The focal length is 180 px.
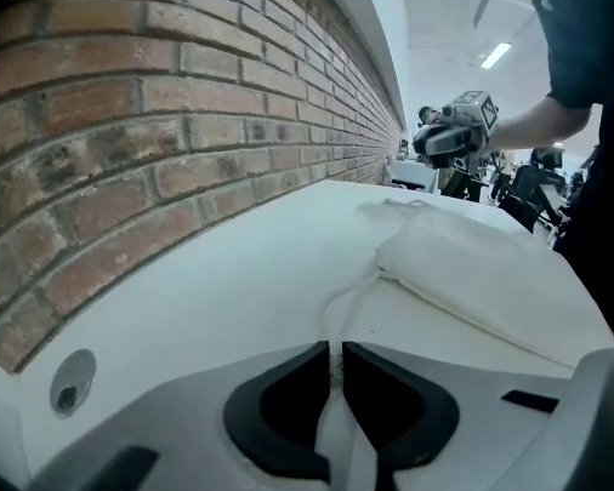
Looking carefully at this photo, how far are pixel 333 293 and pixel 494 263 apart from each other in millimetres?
214

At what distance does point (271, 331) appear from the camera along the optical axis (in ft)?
0.425

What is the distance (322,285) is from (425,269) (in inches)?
4.47

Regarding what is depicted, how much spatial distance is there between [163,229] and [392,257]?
302 mm

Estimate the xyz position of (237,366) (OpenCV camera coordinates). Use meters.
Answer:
(-0.051, 0.084, 0.113)

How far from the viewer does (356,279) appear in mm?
173

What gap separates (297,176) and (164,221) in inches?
13.90

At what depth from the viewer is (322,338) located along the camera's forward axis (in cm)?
12.0

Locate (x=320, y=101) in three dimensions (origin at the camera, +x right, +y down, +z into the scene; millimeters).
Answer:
(31, -462, 501)

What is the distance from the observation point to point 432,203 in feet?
1.286

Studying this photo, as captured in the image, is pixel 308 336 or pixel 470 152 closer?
pixel 308 336

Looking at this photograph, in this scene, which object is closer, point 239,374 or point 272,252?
point 239,374

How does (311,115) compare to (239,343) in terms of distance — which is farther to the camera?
(311,115)

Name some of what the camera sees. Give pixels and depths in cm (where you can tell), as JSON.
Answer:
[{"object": "string", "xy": [351, 309]}, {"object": "bag", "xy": [492, 273], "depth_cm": 14.9}]

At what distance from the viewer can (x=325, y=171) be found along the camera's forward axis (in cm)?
63.6

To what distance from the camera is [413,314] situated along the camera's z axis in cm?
12.8

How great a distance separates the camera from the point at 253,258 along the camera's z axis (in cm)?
21.8

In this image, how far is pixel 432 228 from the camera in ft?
0.830
